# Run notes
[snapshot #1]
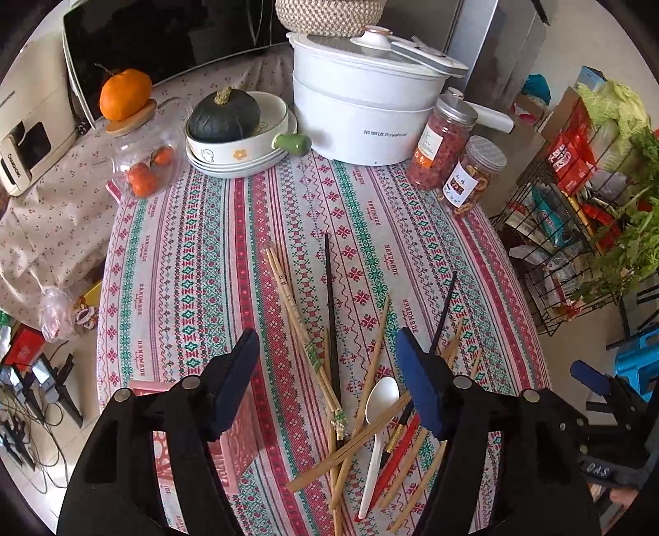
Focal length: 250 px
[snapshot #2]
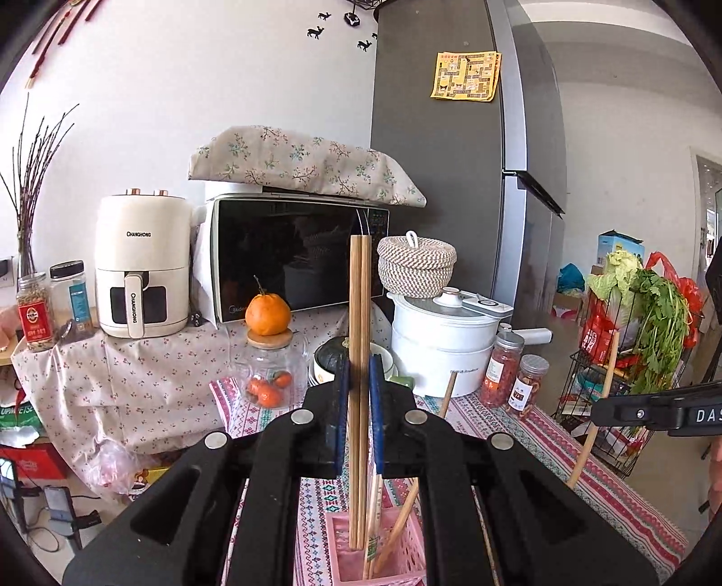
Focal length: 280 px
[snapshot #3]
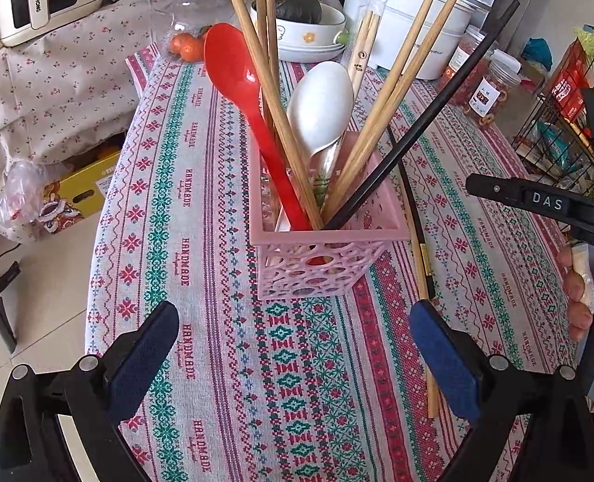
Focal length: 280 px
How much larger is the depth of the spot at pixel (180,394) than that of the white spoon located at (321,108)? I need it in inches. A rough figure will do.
1 inch
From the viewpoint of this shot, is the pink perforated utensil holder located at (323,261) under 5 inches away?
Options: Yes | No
No
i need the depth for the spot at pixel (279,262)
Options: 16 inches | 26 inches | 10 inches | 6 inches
6 inches
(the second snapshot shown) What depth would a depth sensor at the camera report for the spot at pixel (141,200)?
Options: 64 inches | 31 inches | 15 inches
15 inches
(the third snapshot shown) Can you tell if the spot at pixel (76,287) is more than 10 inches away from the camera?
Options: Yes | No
Yes
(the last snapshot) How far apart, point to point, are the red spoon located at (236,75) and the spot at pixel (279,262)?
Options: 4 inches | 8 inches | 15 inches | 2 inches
4 inches
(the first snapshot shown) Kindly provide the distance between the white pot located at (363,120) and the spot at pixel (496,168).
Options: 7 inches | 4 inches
7 inches
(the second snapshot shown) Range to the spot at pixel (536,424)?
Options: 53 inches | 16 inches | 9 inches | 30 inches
16 inches
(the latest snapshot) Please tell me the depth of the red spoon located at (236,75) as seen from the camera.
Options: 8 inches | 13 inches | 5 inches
5 inches
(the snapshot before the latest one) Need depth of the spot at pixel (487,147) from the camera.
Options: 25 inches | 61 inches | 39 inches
25 inches
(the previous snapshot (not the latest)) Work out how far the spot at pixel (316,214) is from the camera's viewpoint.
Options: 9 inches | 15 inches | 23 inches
23 inches
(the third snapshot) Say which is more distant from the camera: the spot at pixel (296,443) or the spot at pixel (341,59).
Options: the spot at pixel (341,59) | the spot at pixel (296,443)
the spot at pixel (341,59)
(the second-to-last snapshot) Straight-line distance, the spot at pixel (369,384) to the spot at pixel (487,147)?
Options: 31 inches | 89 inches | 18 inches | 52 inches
31 inches
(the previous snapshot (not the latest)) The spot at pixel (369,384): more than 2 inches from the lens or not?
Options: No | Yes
Yes
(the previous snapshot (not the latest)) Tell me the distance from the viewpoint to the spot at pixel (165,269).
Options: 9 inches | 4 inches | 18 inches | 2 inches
18 inches
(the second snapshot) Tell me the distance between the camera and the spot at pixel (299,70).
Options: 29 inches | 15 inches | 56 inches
29 inches
